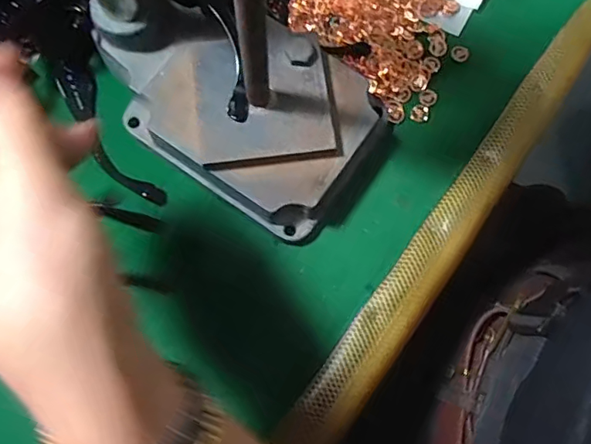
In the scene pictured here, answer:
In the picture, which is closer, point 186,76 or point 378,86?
point 186,76

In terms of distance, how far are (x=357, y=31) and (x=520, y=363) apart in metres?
0.259

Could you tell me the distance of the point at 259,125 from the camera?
292 mm

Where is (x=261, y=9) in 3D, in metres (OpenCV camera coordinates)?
(-0.015, -0.094, 0.220)

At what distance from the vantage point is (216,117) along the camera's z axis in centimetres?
29.3

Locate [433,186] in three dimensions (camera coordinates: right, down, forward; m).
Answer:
(0.091, -0.024, 0.327)

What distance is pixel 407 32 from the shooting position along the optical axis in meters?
0.352

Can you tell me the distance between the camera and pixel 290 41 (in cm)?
30.0

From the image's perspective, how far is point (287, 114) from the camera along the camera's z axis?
0.294 m

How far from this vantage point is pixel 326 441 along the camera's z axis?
1.001 ft

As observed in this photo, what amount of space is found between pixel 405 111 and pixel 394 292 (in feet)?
0.409

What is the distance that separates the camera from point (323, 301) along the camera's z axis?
308 mm

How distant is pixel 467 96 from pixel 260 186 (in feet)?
0.537

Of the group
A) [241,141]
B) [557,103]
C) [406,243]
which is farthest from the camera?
[557,103]

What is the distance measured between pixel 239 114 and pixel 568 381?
0.259 m

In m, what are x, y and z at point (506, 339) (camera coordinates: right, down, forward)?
(0.156, 0.087, 0.368)

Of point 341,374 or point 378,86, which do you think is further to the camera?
point 378,86

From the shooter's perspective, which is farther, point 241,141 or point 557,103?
point 557,103

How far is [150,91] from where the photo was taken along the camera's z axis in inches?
12.09

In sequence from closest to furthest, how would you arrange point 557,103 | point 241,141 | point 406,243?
point 241,141 < point 406,243 < point 557,103

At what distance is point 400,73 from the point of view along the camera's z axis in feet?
1.122

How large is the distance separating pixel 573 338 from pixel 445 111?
0.560ft

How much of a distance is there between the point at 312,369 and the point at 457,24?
0.857 feet
